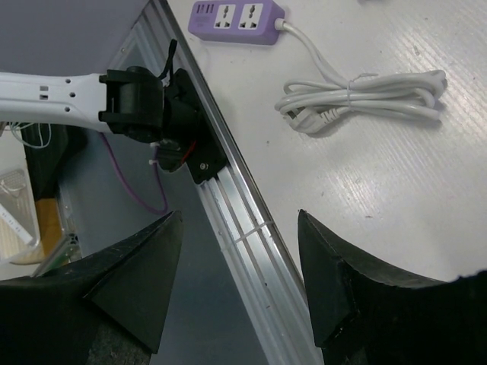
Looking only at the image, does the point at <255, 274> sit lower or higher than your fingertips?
lower
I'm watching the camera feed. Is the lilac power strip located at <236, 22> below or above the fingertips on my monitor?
above
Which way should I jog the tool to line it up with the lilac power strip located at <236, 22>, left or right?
left
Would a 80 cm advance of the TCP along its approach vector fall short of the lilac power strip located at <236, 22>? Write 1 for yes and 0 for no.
0
